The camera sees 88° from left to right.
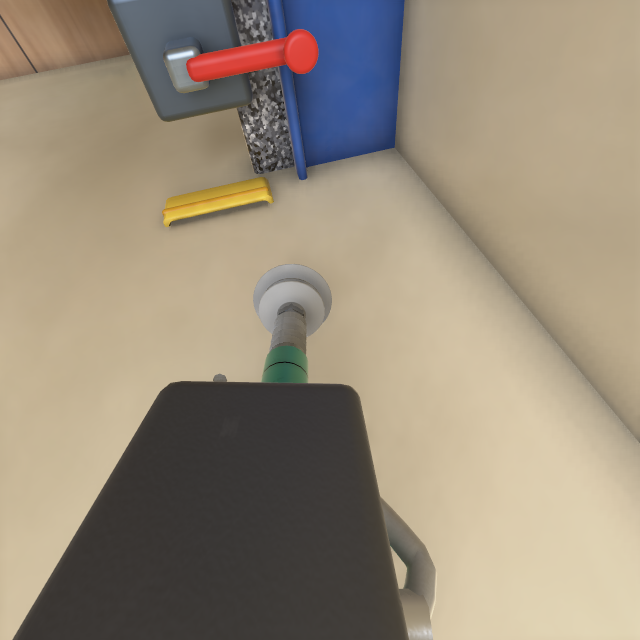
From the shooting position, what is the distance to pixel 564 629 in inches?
5.52

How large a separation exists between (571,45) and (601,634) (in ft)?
0.879

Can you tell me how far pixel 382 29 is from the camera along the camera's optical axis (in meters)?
0.315

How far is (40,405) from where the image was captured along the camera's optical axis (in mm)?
236

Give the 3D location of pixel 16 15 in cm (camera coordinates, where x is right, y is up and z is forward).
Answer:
(-69.5, 69.7, 75.8)

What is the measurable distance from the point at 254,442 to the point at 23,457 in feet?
0.857

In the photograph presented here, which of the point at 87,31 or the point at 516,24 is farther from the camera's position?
the point at 87,31

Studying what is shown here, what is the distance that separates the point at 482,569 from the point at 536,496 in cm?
4.6

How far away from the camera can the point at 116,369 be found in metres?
0.248

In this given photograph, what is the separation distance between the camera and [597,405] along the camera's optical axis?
19.4 centimetres

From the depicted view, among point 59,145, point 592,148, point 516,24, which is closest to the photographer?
point 592,148

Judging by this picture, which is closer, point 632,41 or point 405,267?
point 632,41

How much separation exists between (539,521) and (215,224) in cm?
34.9

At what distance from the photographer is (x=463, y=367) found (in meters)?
0.218

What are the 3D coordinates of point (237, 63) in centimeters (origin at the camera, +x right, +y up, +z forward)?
(-6.1, 19.1, 24.7)

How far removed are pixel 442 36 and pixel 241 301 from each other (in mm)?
265

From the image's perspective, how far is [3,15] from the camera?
754mm

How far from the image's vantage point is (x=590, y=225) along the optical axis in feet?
0.581

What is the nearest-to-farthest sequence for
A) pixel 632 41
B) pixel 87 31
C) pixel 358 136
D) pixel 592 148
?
pixel 632 41, pixel 592 148, pixel 358 136, pixel 87 31

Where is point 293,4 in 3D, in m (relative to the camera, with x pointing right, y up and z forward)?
(-0.023, 0.275, 0.288)

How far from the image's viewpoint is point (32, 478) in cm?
20.4

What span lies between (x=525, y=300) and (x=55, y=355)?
363 mm
